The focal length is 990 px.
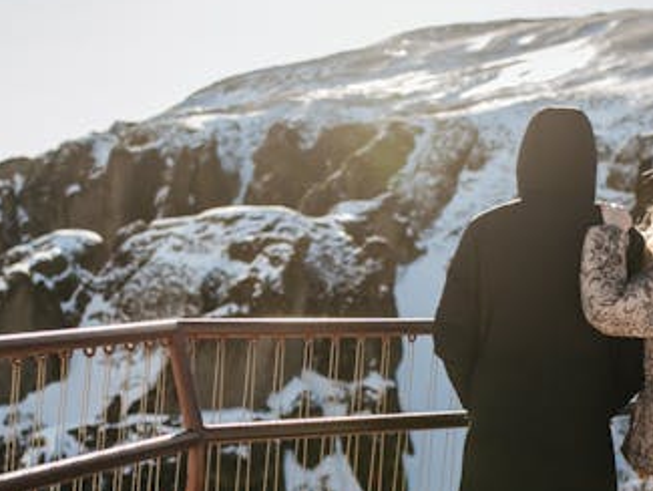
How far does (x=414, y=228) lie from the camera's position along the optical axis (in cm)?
2423

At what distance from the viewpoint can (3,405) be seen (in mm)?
18524

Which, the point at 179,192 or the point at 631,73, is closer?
the point at 179,192

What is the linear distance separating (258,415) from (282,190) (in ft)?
54.3

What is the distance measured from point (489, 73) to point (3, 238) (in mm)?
30448

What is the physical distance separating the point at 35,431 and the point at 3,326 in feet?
54.2

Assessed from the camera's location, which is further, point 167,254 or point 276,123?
point 276,123

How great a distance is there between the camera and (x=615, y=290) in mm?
3089

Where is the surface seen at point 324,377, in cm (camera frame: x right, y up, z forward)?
(-3, -228, 1699)

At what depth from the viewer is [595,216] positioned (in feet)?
10.9

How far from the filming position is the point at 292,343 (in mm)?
16539

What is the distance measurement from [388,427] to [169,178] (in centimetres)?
3079

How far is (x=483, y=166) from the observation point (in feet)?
90.6

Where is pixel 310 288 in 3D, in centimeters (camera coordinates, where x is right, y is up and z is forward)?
(-26, -75, 1692)

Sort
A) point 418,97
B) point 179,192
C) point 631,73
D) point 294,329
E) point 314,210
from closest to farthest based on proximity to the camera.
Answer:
point 294,329, point 314,210, point 179,192, point 631,73, point 418,97

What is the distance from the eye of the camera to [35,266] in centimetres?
2117

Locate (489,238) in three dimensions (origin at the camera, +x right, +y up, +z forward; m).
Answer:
(0.55, 0.02, 3.33)

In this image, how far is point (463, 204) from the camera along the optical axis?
25.4m

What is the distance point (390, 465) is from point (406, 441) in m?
1.19

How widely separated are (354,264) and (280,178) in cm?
1454

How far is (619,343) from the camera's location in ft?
10.8

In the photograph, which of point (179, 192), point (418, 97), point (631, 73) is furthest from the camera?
point (418, 97)

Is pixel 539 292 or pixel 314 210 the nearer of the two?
pixel 539 292
